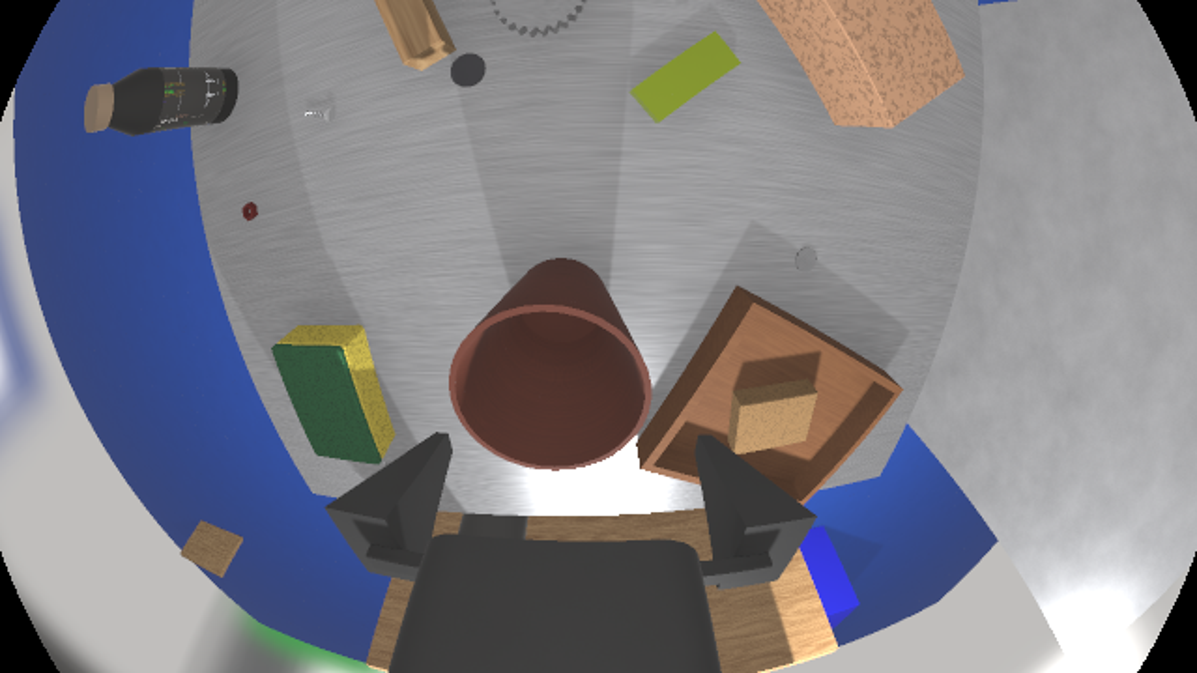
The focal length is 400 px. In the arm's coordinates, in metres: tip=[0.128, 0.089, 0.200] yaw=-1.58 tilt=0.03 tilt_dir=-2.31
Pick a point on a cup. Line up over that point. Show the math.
Cup: pixel (552, 372)
Where the gripper would land: (576, 324)
Gap right in the image ≈ -0.015 m
Gap up in the image ≈ -0.017 m
Image right, in the arm's axes = (cos(yaw), sin(yaw)) = (cos(-1.58), sin(-1.58)) = (-0.009, -1.000)
Image up, in the arm's axes = (-sin(yaw), cos(yaw)) = (1.000, -0.009)
Move = gap right × image right + gap up × image up = -0.015 × (-0.009, -1.000) + (-0.017) × (1.000, -0.009) = (-0.017, 0.015) m
Target = tip + move = (0.128, 0.089) + (-0.017, 0.015) = (0.111, 0.104) m
Distance to move = √((-0.017)² + 0.015²) = 0.023 m
Lined up to begin with (within 0.02 m)? 0.023 ≥ 0.02, so no
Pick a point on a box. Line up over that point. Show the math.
Box: pixel (771, 415)
Where the gripper would land: (576, 324)
Gap right in the image ≈ 0.154 m
Gap up in the image ≈ -0.072 m
Image right, in the arm's axes = (cos(yaw), sin(yaw)) = (cos(-1.58), sin(-1.58)) = (-0.009, -1.000)
Image up, in the arm's axes = (-sin(yaw), cos(yaw)) = (1.000, -0.009)
Move = gap right × image right + gap up × image up = 0.154 × (-0.009, -1.000) + (-0.072) × (1.000, -0.009) = (-0.073, -0.153) m
Target = tip + move = (0.128, 0.089) + (-0.073, -0.153) = (0.055, -0.064) m
Distance to move = √((-0.073)² + (-0.153)²) = 0.170 m
Lined up to begin with (within 0.02 m)? 0.170 ≥ 0.02, so no
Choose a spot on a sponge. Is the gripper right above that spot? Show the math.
Sponge: pixel (335, 391)
Where the gripper would land: (576, 324)
Gap right in the image ≈ -0.185 m
Gap up in the image ≈ -0.035 m
Image right, in the arm's axes = (cos(yaw), sin(yaw)) = (cos(-1.58), sin(-1.58)) = (-0.009, -1.000)
Image up, in the arm's axes = (-sin(yaw), cos(yaw)) = (1.000, -0.009)
Move = gap right × image right + gap up × image up = -0.185 × (-0.009, -1.000) + (-0.035) × (1.000, -0.009) = (-0.033, 0.185) m
Target = tip + move = (0.128, 0.089) + (-0.033, 0.185) = (0.095, 0.274) m
Distance to move = √((-0.033)² + 0.185²) = 0.188 m
Lined up (within 0.02 m)? 0.188 ≥ 0.02, so no
